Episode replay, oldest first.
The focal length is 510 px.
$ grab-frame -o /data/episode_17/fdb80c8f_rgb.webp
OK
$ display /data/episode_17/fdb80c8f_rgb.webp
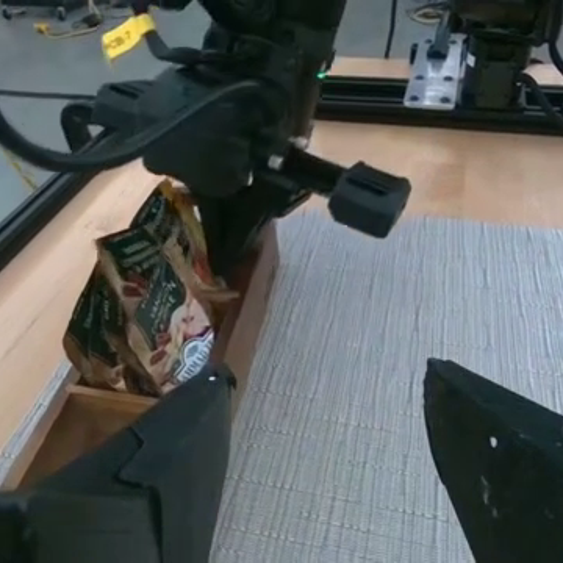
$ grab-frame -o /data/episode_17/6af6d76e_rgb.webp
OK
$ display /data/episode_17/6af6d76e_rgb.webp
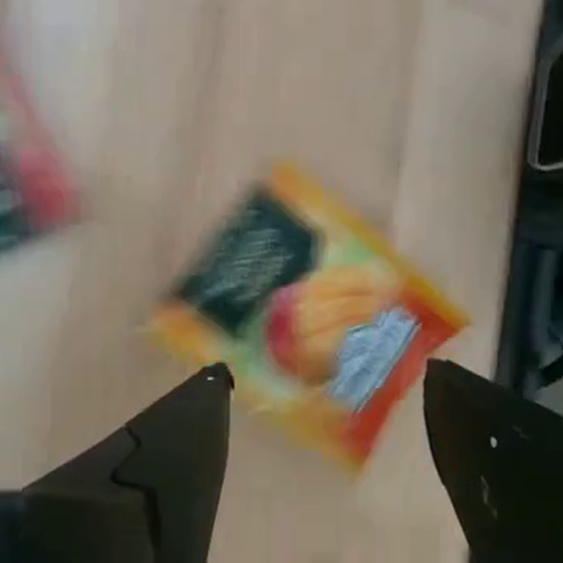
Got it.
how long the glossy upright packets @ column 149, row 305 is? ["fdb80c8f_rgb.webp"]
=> 10.7 centimeters or so.
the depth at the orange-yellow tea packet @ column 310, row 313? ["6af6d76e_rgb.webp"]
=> Roughly 14.6 centimeters.
